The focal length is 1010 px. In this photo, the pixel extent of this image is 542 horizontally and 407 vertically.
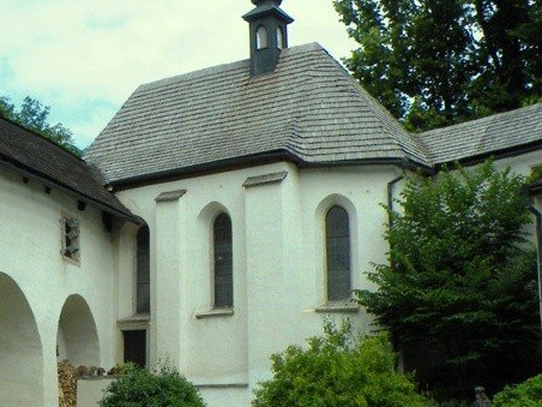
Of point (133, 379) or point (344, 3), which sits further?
point (344, 3)

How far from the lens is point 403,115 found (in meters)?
35.9

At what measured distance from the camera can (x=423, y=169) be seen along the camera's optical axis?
26.8m

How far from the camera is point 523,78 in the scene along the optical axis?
3615cm

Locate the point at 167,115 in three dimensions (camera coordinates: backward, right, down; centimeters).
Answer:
(-2987, -307, -258)

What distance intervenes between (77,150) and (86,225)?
868 inches

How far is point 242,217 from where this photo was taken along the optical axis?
2588cm

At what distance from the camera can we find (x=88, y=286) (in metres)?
25.2

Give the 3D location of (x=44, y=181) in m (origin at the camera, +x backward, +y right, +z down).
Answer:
(-22.31, -5.06, -0.51)

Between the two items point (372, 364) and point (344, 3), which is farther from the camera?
point (344, 3)

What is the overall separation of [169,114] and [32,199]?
8263 mm

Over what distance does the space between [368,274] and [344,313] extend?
1.11m

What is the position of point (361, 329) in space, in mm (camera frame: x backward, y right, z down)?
(-24627, 2151, 3040)

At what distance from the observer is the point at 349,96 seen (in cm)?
2777

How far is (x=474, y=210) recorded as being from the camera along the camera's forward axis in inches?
942

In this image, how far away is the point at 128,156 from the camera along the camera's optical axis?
28.9m

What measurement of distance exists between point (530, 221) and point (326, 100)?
651cm

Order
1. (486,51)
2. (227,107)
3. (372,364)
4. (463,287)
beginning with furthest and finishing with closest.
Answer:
1. (486,51)
2. (227,107)
3. (463,287)
4. (372,364)

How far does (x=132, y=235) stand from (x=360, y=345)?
8567 mm

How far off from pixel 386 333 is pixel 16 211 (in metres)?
8.78

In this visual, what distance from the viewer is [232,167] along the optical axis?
86.1 feet

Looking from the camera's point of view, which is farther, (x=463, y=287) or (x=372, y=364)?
(x=463, y=287)

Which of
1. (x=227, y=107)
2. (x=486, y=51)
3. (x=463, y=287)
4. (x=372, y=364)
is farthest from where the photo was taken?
(x=486, y=51)
